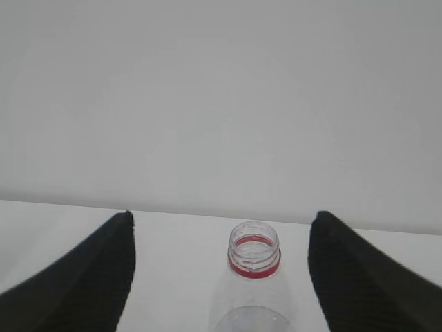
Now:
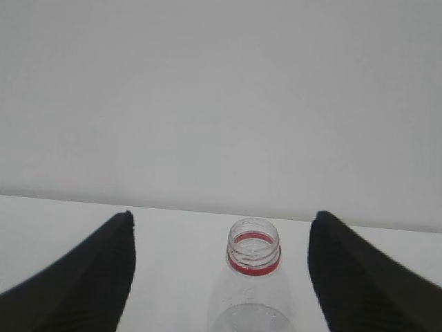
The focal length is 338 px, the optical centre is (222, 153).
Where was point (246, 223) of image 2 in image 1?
[246, 227]
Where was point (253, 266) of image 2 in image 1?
[254, 269]
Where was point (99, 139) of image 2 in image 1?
[99, 144]
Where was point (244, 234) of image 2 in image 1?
[244, 237]
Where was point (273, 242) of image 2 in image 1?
[273, 245]
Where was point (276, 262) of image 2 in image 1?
[276, 265]
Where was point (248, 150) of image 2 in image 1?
[247, 153]
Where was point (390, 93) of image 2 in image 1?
[387, 96]
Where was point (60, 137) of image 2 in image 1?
[60, 142]
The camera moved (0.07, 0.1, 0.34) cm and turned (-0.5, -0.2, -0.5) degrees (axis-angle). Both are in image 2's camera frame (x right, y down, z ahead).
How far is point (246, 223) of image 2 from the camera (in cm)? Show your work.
In image 1: (246, 227)
Lens distortion: small
Without the rotation = (246, 227) rotated by (0.5, 0.2, 0.5) degrees = (247, 224)
Shift in x = 247 - 246 = 1 px, too small to triangulate
Estimated depth ≈ 19.7 cm
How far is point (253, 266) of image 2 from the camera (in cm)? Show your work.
In image 1: (254, 269)
Lens distortion: small
Without the rotation = (254, 269) rotated by (0.5, 0.2, 0.5) degrees = (254, 266)
Shift in x = 254 - 253 = 1 px, too small to triangulate
Estimated depth ≈ 17.7 cm
